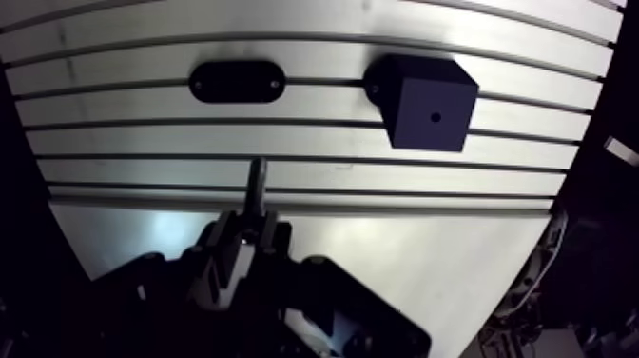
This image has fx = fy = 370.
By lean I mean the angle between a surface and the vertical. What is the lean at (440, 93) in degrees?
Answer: 89
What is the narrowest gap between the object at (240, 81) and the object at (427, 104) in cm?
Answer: 8.2
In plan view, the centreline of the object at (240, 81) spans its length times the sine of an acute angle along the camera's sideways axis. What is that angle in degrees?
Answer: 87
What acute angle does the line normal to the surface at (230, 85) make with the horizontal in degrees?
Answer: 73
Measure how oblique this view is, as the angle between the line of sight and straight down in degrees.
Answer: 36
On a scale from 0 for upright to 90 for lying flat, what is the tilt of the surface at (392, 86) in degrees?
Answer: 7
